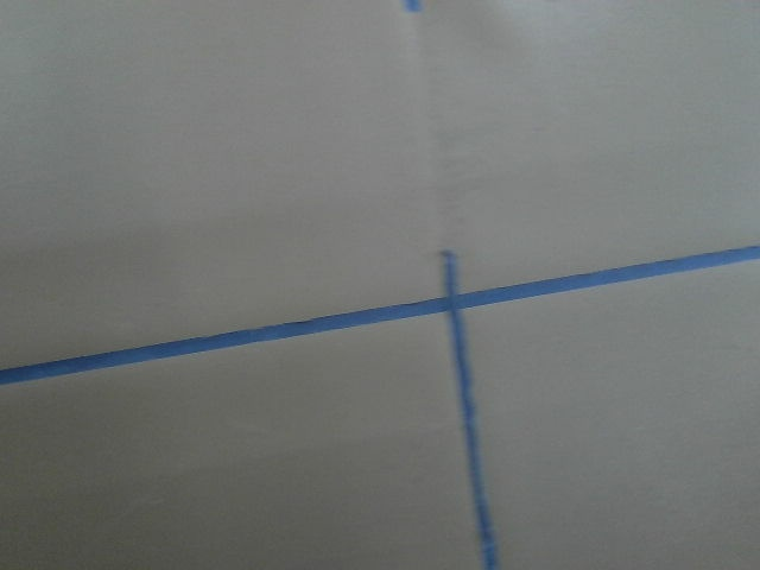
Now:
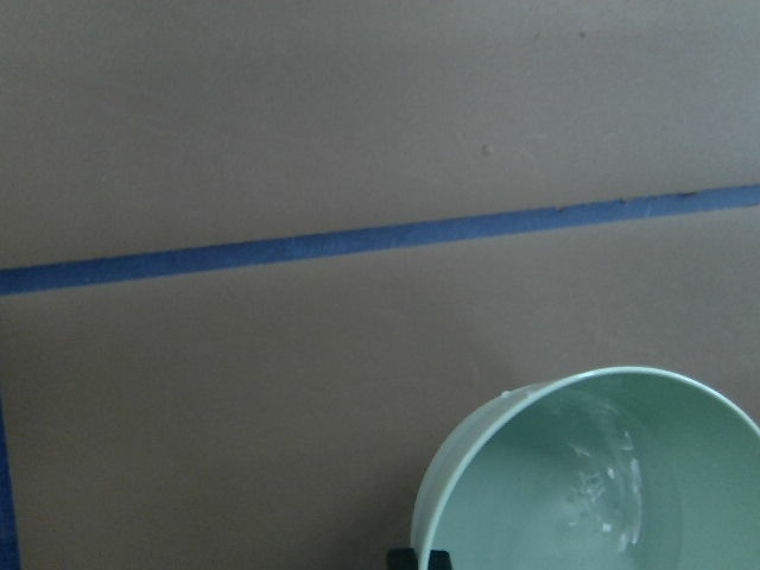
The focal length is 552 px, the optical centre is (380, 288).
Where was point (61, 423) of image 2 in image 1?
out of view
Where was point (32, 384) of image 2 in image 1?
out of view
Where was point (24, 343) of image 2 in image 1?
out of view
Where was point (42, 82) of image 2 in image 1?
out of view
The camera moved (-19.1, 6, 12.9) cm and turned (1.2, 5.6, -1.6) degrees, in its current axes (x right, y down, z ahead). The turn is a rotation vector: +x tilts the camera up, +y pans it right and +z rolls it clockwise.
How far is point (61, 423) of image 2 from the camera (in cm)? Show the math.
Match in image 1: out of view, so can't triangulate
Depth by eye: about 21.0 cm
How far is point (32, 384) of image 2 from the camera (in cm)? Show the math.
Match in image 1: out of view, so can't triangulate
Depth by eye: about 21.0 cm
